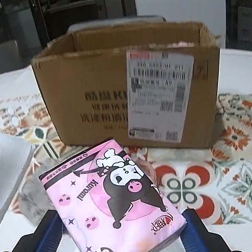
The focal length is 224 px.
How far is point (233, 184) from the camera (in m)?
0.254
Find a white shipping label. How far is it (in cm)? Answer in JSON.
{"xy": [159, 94], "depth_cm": 25.5}
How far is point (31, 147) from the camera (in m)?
0.157
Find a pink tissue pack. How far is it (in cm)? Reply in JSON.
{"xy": [111, 209], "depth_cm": 10.4}
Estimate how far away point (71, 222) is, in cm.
10.2
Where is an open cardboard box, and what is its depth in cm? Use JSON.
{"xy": [128, 89], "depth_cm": 25.8}
